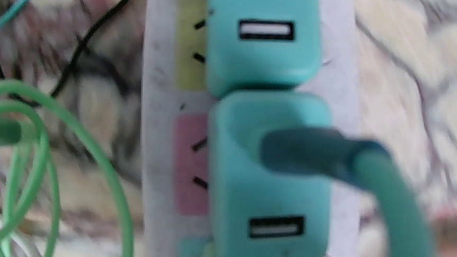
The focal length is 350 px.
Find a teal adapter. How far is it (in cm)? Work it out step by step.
Pixel: (264, 42)
Edges: (206, 27), (320, 27)
Size in pixels = 320 − 206 = 114 px
True size ≈ 2.5 cm
Distance from the camera = focal length × true size ÷ size in pixels = 350 × 2.5 ÷ 114 = 7.7 cm
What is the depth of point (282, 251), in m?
0.073
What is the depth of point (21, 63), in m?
0.139
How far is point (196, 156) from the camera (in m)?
0.102
